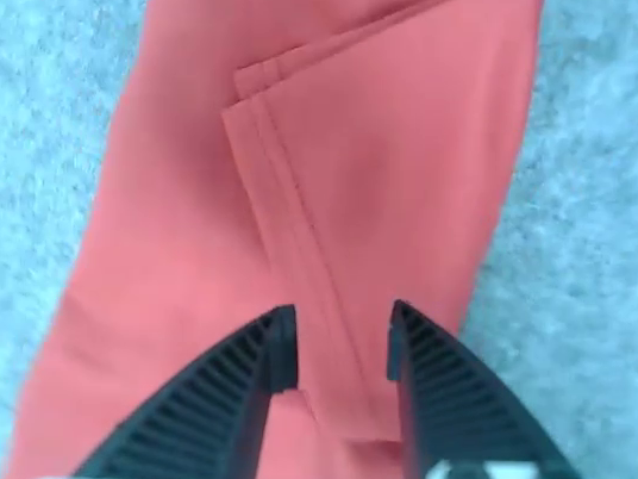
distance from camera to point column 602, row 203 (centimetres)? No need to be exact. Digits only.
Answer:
16
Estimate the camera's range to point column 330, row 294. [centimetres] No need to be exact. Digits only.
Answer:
18
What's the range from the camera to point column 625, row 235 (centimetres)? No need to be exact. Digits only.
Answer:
16
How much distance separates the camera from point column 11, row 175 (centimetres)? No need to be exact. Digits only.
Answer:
21
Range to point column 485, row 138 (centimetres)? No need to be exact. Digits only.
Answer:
16
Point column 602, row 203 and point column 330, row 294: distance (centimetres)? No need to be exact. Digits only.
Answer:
9
